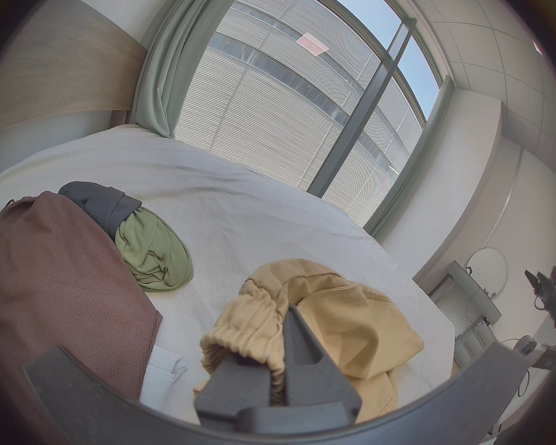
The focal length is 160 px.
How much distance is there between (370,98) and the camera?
1.08 m

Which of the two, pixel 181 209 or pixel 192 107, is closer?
pixel 181 209

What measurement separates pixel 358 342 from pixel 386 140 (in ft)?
6.33

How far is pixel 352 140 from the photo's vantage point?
1232 millimetres

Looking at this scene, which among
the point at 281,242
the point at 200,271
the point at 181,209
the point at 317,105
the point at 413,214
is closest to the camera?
the point at 200,271

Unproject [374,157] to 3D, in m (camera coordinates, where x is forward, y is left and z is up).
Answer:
(1.452, -1.028, 0.684)

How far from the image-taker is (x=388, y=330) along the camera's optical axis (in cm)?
22.2

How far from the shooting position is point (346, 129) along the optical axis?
1.26 m

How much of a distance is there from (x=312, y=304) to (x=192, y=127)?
1.21 m

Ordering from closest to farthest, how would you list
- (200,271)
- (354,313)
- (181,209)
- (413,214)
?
(354,313), (200,271), (181,209), (413,214)

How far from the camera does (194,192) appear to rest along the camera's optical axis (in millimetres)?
402

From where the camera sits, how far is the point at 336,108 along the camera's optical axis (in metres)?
1.16

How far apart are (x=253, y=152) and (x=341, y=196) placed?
39.52 inches

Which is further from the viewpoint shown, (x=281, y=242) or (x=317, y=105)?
(x=317, y=105)

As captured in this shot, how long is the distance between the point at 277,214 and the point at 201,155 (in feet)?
1.81

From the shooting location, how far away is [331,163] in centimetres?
136.6

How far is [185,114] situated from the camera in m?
0.81

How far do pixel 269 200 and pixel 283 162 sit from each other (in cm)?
75.3

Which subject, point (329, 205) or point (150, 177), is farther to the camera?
point (329, 205)

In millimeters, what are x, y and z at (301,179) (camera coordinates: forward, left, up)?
(1446, -220, 401)

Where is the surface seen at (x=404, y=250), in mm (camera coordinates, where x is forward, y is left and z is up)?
(1545, -1495, -333)

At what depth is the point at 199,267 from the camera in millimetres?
234
